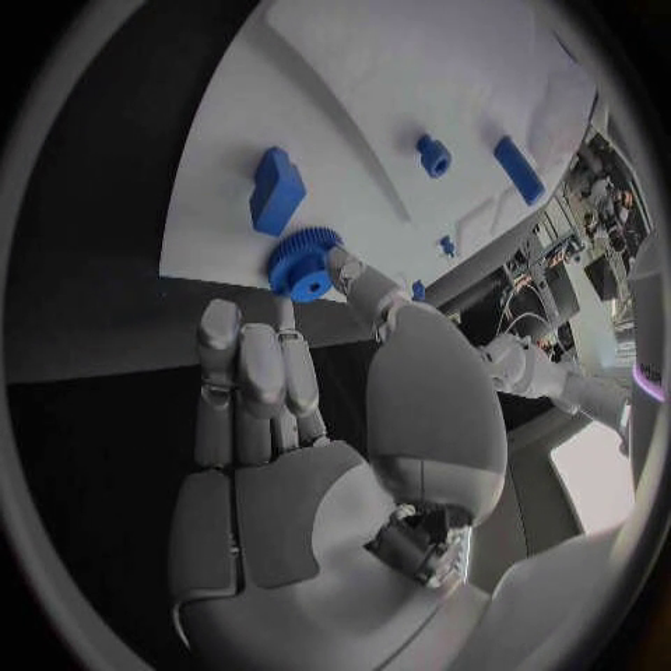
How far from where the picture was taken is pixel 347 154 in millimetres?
77

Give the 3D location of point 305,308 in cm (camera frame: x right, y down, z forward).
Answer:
(-3.0, -2.5, 22.4)

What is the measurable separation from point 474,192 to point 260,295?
209 mm

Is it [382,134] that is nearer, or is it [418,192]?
[382,134]

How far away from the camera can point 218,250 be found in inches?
3.79

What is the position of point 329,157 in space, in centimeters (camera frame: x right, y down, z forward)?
(0.0, -6.9, 7.6)

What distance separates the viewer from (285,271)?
0.404ft

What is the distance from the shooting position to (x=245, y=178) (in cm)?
6.9

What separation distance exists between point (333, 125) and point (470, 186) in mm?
123

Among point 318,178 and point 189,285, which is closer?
point 318,178

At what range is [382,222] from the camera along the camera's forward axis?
134 mm

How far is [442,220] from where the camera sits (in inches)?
6.06

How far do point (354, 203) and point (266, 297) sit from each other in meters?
0.103

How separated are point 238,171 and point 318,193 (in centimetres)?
4.4

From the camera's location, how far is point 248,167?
0.213 feet

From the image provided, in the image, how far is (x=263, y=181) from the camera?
62mm

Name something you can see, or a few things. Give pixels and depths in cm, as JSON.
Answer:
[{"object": "gear", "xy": [302, 264], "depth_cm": 11.9}, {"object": "blue block", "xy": [276, 189], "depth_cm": 5.5}]

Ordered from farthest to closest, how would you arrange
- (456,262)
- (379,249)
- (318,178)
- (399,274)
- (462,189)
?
(456,262) > (399,274) > (379,249) > (462,189) > (318,178)
